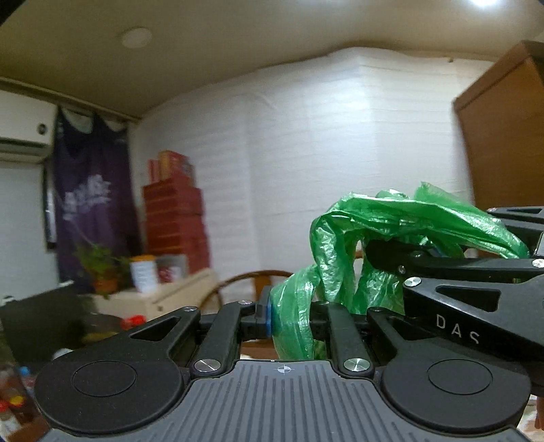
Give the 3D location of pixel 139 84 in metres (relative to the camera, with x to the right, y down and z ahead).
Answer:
(-0.970, -0.962, 1.315)

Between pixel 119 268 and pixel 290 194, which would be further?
pixel 290 194

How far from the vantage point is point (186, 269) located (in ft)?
4.372

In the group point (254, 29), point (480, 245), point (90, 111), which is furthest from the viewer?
point (90, 111)

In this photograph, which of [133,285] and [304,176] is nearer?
[133,285]

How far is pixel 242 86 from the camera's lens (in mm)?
1556

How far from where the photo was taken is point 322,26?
1.127 meters

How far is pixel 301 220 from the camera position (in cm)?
153.2

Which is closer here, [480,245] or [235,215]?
[480,245]

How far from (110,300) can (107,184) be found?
2.770 feet

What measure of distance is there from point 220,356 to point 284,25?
156.4 cm

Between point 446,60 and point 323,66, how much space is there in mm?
978

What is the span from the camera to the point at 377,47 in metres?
1.335

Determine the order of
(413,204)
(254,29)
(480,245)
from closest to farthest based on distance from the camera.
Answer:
(480,245), (413,204), (254,29)

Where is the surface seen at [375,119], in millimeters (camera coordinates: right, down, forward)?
(561, -648, 1363)

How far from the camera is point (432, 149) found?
1345 millimetres

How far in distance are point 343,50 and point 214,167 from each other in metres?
1.197

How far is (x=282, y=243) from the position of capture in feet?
5.190

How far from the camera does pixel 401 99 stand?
4.387 feet

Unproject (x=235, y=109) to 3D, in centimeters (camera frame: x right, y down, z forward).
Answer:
(-32.2, -80.3, 158.1)

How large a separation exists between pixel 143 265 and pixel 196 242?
0.462 metres

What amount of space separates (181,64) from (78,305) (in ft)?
4.885

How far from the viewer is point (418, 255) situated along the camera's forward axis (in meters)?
0.112
